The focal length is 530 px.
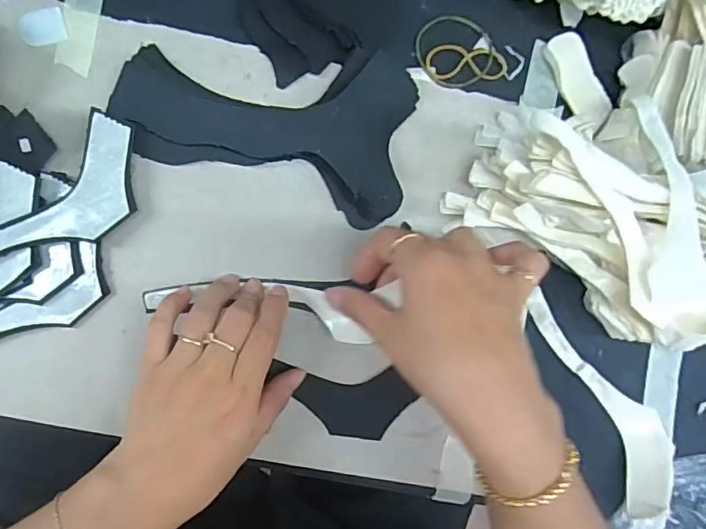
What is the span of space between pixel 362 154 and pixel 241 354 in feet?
0.492

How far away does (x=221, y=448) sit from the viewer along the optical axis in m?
0.279

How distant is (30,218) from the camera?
0.947 feet

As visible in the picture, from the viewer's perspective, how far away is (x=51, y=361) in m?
0.306

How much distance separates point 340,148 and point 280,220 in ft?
0.197

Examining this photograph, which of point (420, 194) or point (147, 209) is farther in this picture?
point (420, 194)

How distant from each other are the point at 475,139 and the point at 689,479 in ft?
0.918

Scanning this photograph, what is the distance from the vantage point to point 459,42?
38.6 cm

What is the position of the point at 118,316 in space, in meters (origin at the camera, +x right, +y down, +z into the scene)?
(-0.154, 0.034, 0.321)

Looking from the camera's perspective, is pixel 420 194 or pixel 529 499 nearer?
pixel 529 499

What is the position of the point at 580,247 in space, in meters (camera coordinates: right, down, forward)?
(0.143, -0.010, 0.378)

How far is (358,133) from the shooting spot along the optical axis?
1.135ft

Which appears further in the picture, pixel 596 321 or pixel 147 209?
pixel 596 321

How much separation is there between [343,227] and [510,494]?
18.3 cm

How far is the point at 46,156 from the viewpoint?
11.88 inches

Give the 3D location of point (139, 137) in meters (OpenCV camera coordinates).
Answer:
(-0.137, -0.082, 0.320)

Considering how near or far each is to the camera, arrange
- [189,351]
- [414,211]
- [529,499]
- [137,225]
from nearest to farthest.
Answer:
[529,499] < [189,351] < [137,225] < [414,211]

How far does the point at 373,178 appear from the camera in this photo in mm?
349

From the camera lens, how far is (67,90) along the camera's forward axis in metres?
0.317

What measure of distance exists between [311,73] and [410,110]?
7.1 cm

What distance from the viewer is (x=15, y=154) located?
0.946ft

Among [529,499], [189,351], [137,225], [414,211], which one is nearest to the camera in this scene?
[529,499]

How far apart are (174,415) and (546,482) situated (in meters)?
0.186
